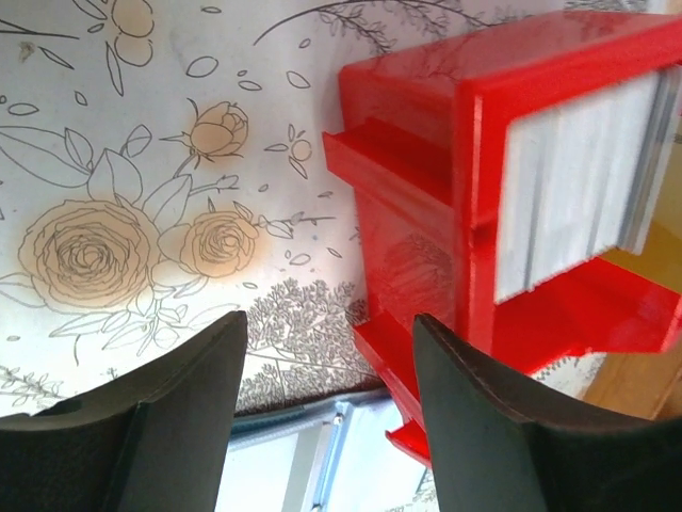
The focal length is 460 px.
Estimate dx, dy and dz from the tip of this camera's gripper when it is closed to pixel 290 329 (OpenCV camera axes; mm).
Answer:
(-18, 11, 48)

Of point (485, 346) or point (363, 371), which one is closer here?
point (485, 346)

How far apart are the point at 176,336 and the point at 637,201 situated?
0.159 metres

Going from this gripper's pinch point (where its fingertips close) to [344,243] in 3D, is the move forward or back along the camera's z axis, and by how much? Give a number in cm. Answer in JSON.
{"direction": "forward", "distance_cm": 4.1}

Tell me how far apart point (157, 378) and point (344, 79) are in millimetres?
110

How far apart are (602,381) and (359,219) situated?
0.999 ft

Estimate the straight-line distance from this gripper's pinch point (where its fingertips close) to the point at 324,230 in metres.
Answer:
0.045

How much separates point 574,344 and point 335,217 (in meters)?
0.147

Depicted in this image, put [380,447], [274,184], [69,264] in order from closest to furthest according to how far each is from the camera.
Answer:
[69,264] → [274,184] → [380,447]

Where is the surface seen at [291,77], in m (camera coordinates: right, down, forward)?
(-0.016, -0.057, 0.148)

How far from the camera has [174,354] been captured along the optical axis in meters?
0.102

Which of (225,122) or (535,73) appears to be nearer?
(535,73)

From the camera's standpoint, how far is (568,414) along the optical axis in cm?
6.8

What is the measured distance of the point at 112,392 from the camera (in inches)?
3.18

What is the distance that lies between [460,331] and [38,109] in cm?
12.7

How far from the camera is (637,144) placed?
4.80 inches

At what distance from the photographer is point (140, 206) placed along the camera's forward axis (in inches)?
5.66

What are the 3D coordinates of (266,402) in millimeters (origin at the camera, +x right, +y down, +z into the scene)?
(-34, 68, 211)

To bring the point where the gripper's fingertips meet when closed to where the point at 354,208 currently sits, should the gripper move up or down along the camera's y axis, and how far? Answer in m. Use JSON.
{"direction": "up", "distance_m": 0.039}

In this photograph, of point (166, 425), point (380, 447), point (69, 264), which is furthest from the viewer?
point (380, 447)

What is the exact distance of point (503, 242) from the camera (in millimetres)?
117

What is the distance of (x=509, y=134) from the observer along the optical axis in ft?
0.314

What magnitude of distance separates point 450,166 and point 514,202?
18 millimetres

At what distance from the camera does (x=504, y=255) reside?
0.120 meters

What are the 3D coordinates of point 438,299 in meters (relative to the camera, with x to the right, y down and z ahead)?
(0.031, 0.014, 0.145)

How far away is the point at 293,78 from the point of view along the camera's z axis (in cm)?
14.8

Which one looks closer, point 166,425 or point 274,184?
point 166,425
